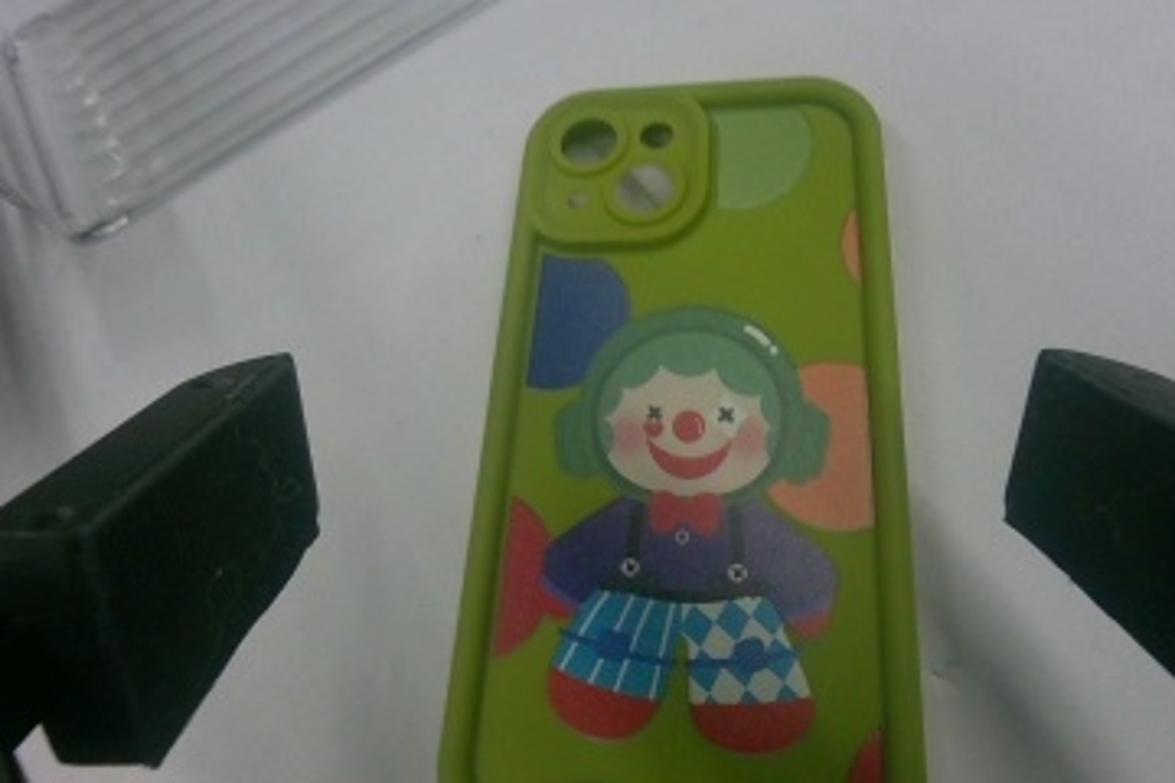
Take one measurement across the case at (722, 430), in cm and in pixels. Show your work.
Actual span ≈ 7.5 cm
Edge pixels: (487, 430), (902, 430)
Span in pixels = 902 - 487 = 415 px
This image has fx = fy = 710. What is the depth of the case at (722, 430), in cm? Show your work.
Distance from the camera = focal length × actual span / span in pixels = 710 × 7.5 / 415 = 12.8 cm
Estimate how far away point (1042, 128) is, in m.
0.152
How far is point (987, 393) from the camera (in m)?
0.134
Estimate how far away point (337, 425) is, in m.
0.155
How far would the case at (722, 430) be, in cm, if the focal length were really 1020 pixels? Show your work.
Distance from the camera = focal length × actual span / span in pixels = 1020 × 7.5 / 415 = 18.4 cm
